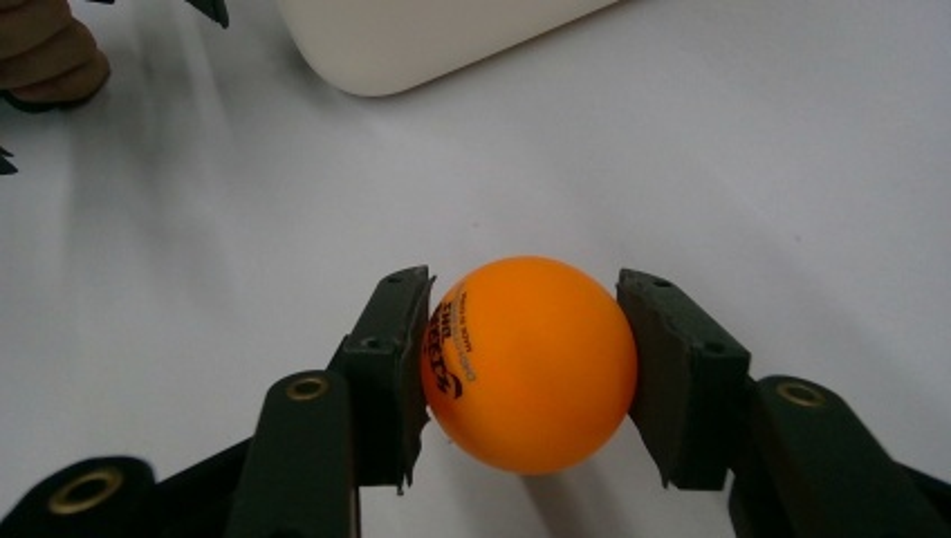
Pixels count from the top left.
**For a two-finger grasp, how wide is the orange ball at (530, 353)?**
~3.5 centimeters

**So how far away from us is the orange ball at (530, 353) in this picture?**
~7.3 centimeters

